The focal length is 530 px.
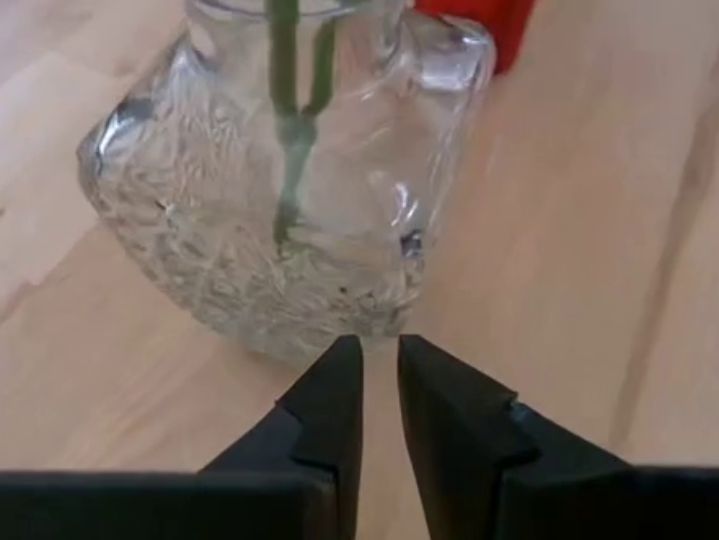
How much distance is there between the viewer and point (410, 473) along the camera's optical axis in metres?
0.157

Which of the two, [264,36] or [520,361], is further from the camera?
[520,361]

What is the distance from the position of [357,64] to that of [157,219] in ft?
0.169

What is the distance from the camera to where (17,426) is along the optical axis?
15.8 centimetres

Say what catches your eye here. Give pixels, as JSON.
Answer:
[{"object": "clear glass vase", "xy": [287, 185]}]

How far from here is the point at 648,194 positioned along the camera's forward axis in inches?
8.58

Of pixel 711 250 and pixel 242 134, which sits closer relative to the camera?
pixel 242 134

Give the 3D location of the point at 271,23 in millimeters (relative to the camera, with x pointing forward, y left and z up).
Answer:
(84, 14, 40)

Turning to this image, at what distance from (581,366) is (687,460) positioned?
0.039 meters

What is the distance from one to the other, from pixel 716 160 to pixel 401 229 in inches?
7.54

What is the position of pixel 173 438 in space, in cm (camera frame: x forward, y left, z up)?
(15.9, 5.7, -5.2)

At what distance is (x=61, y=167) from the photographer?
0.213 m

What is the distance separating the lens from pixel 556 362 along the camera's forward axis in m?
0.178

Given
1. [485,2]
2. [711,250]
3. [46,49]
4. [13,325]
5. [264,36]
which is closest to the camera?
[264,36]

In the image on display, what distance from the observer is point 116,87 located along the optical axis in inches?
9.42

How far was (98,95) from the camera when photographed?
236mm

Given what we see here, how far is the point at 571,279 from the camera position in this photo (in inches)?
7.69
